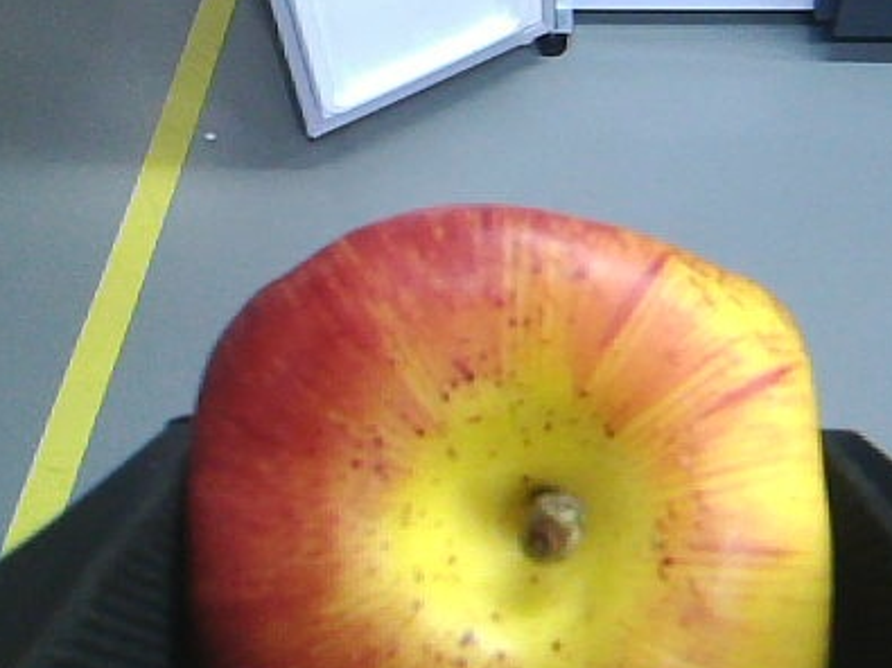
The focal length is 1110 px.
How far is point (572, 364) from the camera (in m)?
0.106
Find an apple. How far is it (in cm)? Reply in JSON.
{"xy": [511, 520], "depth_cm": 10.4}
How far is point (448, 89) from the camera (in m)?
1.566
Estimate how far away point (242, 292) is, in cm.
137.0
